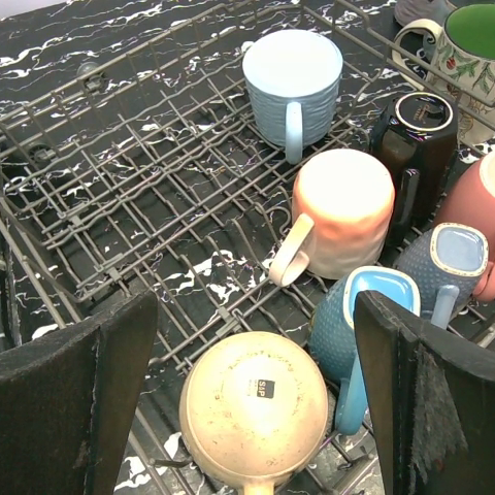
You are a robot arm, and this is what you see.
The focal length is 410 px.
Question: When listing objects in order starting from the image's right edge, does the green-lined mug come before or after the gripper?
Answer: before

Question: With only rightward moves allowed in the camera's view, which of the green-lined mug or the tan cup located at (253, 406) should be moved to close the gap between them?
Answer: the tan cup

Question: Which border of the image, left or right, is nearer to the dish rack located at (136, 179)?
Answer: left

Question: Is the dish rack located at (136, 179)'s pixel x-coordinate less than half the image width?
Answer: yes

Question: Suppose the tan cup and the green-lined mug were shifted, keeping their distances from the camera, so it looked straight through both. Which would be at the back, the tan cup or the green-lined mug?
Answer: the green-lined mug

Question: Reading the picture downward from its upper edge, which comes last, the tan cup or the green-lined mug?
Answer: the tan cup

